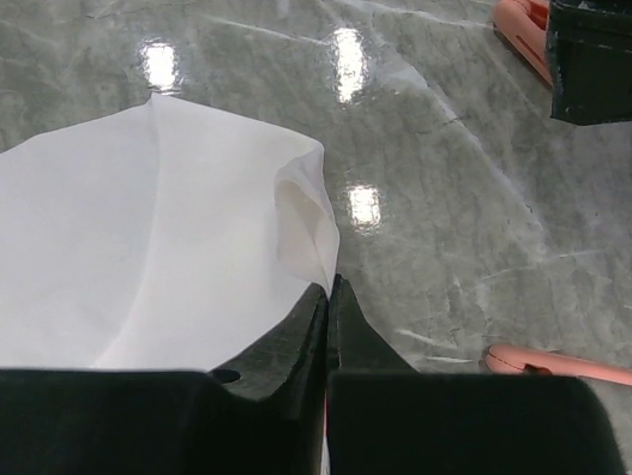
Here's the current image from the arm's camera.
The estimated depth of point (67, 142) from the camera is 18.3 centimeters.
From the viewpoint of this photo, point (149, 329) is 17.9 centimeters away.
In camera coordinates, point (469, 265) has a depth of 18.2 centimeters.
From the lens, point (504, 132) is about 18.5 centimeters away.
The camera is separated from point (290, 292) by 17.9 centimeters.
